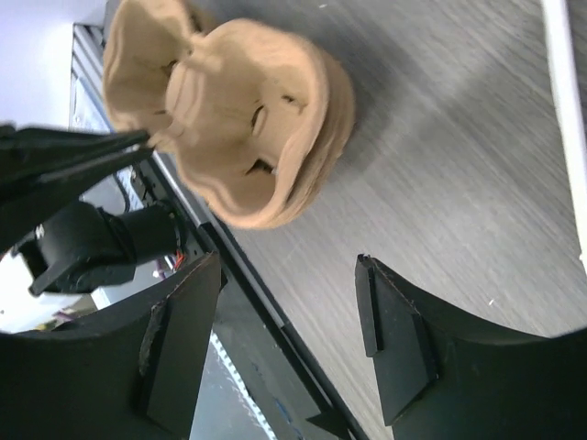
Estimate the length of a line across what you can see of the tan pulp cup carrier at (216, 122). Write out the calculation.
Actual size ≈ 10.1 cm
Edge pixels: (194, 191), (250, 20)
Size in the image = √((250 − 194)² + (191 − 20)²) = 180 px
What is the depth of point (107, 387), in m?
0.063
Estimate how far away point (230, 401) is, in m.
0.472
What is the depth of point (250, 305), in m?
0.376
